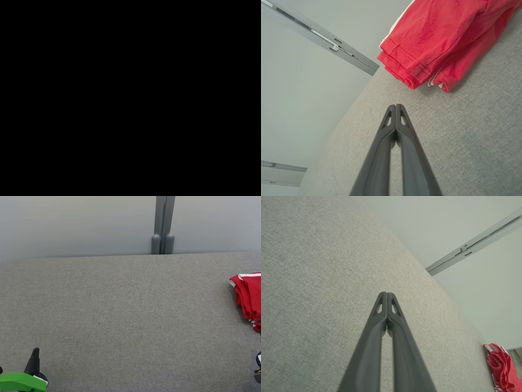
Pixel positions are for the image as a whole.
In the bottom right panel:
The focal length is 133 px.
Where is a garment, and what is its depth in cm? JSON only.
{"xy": [502, 367], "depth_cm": 38.8}
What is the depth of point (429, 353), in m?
0.232
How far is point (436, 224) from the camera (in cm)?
61.7
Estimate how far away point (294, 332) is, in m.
0.122
